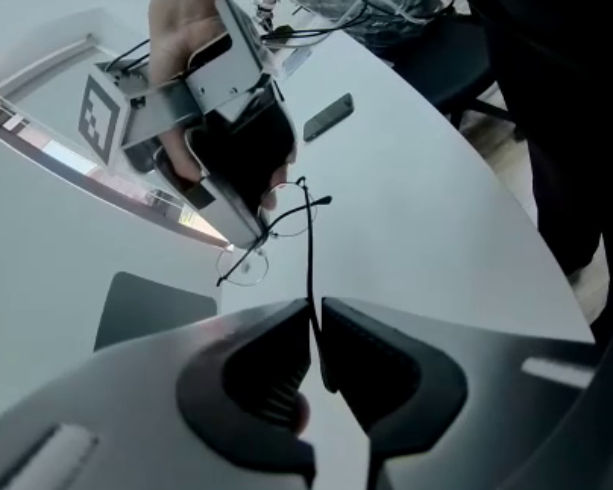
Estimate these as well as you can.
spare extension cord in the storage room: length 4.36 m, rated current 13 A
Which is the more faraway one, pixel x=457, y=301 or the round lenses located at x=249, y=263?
The round lenses located at x=249, y=263
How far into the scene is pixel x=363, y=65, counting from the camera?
~47.5 centimetres
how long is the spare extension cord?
The spare extension cord is 4.36 m long.
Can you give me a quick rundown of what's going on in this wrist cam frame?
Two dark-jawed grippers are working over a white table, with the near one at the bottom of the frame and a hand-held one with a black-and-white marker at the upper left. A pair of thin-framed glasses is between them. A dark phone-like slab lies on the table, and there are cables and a dark chair in the background.
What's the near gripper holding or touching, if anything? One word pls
Glasses
